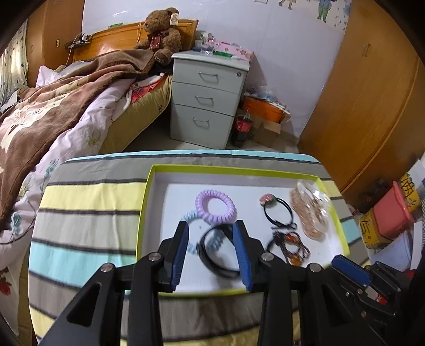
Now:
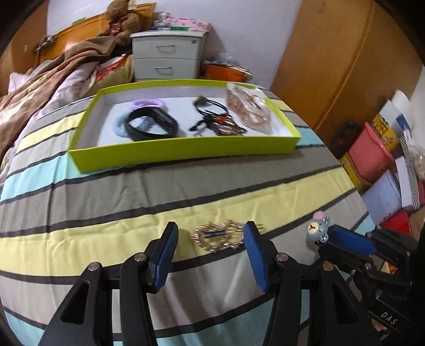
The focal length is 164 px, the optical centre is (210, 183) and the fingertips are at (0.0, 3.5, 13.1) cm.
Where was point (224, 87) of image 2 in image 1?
[292, 182]
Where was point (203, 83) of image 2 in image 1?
[269, 174]
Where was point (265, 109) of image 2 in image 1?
[327, 221]
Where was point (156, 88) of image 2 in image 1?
[221, 175]
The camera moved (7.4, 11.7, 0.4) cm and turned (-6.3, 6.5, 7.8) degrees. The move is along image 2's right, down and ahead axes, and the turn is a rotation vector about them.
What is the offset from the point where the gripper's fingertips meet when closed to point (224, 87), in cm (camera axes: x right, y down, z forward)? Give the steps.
In image 1: (292, 182)
Lens distortion: too large to triangulate
Depth ≈ 25.4 cm
Right of the camera ≈ 2.6 cm
Down from the camera ≈ -17.0 cm
From the fingertips = (right, down, depth) - fingertips = (2.6, -17.0, 25.4) - (0.0, 3.5, 13.1) = (2.6, -20.5, 12.3) cm
If I closed now, would that point be between the fingertips? no
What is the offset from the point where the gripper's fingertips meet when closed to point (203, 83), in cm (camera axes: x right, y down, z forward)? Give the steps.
In image 1: (269, 174)
Lens distortion: too large to triangulate
Depth ≈ 24.1 cm
Right of the camera ≈ -1.1 cm
Down from the camera ≈ -16.9 cm
From the fingertips = (right, down, depth) - fingertips = (-1.1, -16.9, 24.1) - (0.0, 3.5, 13.1) = (-1.1, -20.4, 11.0) cm
If I closed now, would that point be between the fingertips? no
